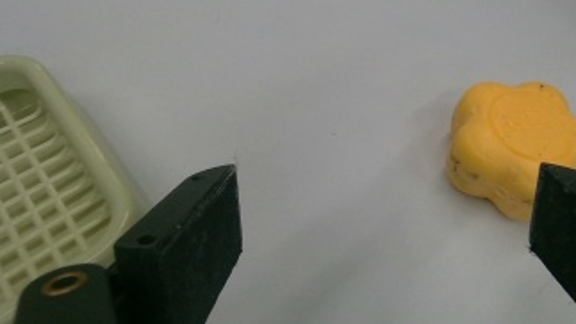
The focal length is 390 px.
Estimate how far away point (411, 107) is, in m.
0.209
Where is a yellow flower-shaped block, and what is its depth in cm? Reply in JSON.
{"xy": [518, 130], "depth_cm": 16.0}
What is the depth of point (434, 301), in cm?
15.6
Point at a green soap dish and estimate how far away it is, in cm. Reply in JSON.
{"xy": [56, 203], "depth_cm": 15.3}
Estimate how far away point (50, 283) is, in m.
0.062
